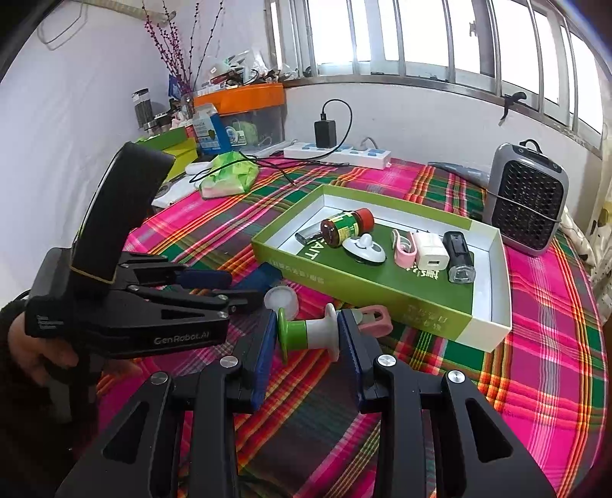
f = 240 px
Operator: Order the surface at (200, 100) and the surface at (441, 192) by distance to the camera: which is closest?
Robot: the surface at (441, 192)
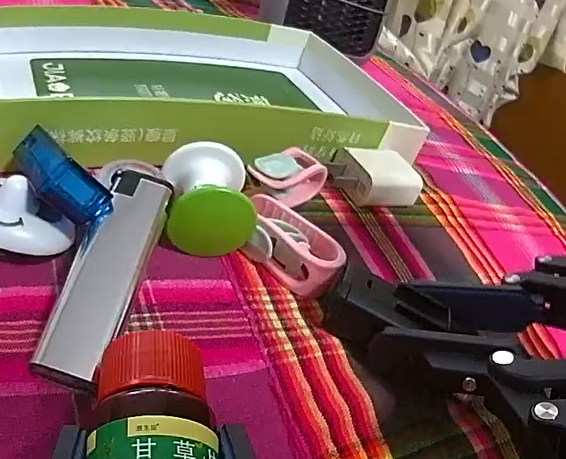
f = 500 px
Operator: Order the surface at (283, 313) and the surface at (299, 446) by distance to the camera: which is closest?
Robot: the surface at (299, 446)
